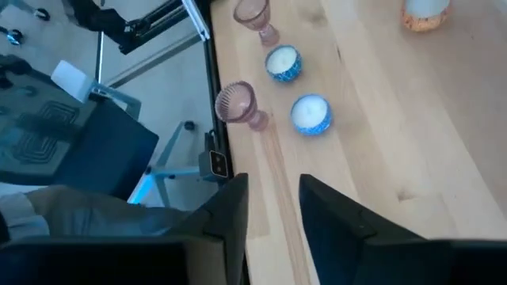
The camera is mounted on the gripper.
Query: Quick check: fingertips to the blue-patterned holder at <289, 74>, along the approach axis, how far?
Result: 0.355 metres
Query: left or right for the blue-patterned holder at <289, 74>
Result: right
